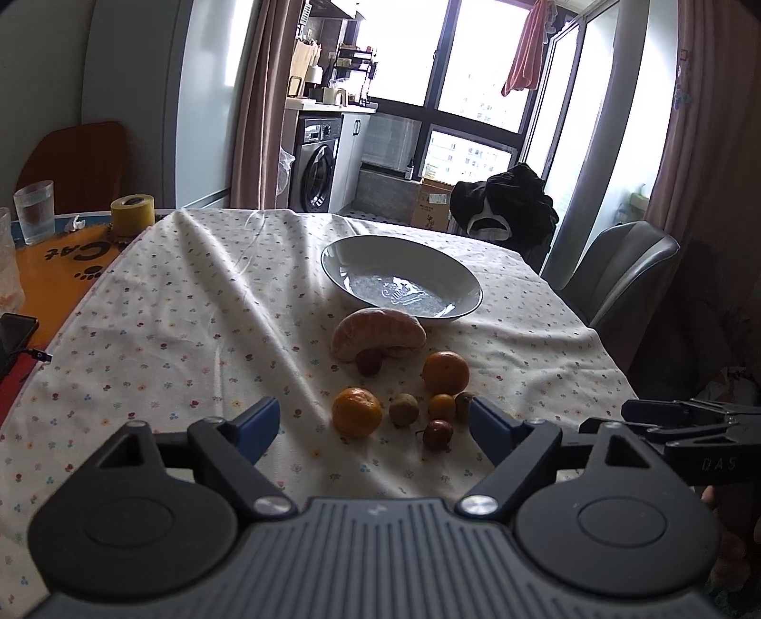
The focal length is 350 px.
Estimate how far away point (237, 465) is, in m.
0.071
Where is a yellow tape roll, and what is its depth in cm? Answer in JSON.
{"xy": [133, 214], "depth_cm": 46.0}
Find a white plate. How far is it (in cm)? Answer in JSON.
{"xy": [384, 272], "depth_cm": 49.8}
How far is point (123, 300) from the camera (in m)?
0.339
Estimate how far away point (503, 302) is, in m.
0.514
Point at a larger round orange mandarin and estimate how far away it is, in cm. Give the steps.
Pixel: (357, 415)
Edges: (356, 387), (356, 438)
Size in pixels = 438 − 387 = 51 px
Real size ≈ 3.9 cm
Depth = focal length × real size / size in pixels = 350 × 3.9 / 51 = 26.8 cm
